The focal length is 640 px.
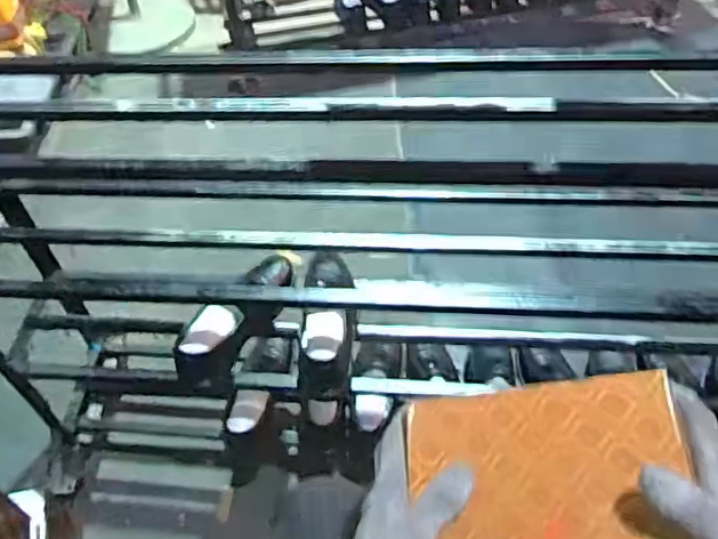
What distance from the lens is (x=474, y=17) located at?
2.427 meters

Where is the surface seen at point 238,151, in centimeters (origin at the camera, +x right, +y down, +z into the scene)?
(-39.8, -38.8, 209.8)

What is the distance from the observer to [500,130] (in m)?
2.262

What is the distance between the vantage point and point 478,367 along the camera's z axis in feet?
4.188

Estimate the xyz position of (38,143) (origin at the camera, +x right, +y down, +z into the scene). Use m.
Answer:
(-1.038, -0.408, 2.034)

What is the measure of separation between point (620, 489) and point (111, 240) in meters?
0.805

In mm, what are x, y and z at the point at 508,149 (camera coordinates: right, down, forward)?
(523, -422, 2280)

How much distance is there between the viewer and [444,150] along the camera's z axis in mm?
2245

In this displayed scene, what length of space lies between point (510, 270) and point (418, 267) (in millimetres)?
233

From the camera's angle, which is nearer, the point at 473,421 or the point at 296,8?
the point at 473,421

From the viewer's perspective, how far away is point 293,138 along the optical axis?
2.169 metres

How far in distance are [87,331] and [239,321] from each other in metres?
0.517

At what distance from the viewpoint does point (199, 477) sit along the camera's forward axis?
1341 mm

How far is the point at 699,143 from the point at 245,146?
143.7 centimetres

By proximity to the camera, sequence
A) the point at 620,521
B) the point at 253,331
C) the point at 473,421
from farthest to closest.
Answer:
the point at 253,331 > the point at 473,421 > the point at 620,521

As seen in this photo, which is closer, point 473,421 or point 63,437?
point 473,421

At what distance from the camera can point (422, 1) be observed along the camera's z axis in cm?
234.6

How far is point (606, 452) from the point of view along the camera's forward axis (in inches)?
18.10

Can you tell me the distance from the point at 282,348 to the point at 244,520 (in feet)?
1.144

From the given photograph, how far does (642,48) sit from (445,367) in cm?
179.9

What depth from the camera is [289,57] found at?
243.8 centimetres

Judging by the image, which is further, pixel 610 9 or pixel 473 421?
pixel 610 9

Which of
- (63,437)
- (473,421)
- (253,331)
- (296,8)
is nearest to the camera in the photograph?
(473,421)
